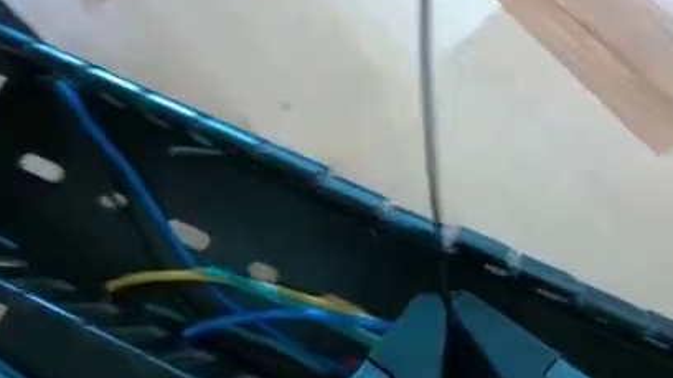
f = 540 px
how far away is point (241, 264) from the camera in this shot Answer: About 17.1 centimeters.
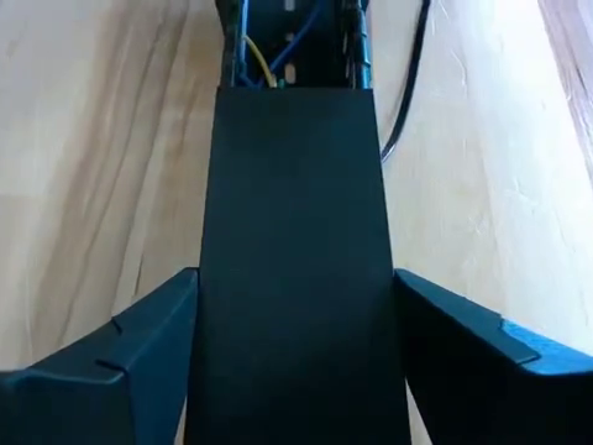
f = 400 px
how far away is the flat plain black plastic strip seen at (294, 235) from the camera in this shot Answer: About 9.6 centimeters.
